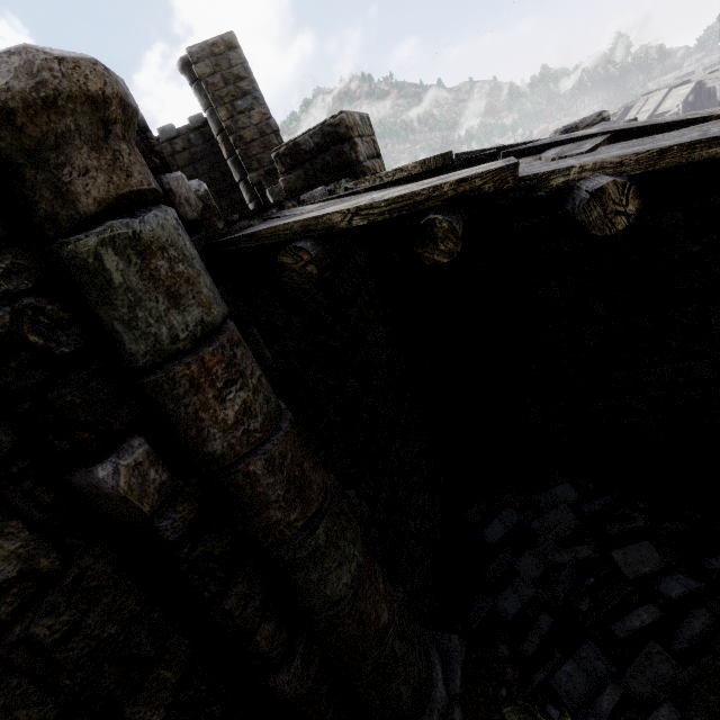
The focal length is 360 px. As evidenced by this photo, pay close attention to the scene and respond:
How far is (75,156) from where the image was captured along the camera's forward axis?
139 cm

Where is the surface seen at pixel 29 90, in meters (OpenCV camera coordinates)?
(-1.14, -0.93, 1.24)

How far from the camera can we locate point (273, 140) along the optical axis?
394 inches

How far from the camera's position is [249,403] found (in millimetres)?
1867

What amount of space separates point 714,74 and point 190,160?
4636 centimetres

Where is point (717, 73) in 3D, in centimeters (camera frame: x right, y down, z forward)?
(3203, -2567, 3228)

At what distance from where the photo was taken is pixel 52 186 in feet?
4.50

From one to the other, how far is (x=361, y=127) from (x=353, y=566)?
19.0 ft

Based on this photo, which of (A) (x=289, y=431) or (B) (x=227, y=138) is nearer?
(A) (x=289, y=431)

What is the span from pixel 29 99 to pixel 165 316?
84 cm

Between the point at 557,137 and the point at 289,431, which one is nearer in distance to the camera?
the point at 289,431

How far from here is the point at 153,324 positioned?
62.6 inches

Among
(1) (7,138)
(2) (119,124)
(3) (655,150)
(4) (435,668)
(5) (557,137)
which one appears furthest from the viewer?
(4) (435,668)

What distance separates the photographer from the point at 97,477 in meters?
1.46

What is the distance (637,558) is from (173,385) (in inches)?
257

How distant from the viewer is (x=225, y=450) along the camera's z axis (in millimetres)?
1808

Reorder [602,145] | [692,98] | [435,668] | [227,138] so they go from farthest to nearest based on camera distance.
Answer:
[692,98]
[227,138]
[435,668]
[602,145]

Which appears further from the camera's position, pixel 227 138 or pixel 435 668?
pixel 227 138

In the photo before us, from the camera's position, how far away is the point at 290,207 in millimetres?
3752

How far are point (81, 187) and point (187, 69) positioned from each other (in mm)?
10982

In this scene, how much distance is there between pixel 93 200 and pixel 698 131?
2.91 m

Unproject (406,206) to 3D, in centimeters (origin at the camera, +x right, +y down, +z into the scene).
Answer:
(23, -77, 180)

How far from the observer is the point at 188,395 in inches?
67.0
